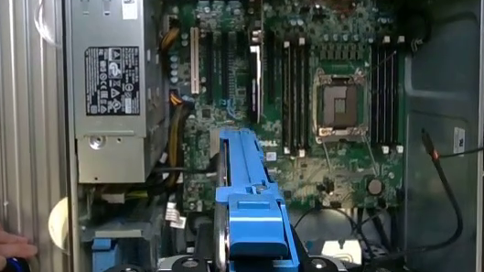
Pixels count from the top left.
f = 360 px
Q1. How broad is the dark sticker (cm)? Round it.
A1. Approx. 5 centimeters.

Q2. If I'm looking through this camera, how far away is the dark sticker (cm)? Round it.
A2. Approx. 33 centimeters.

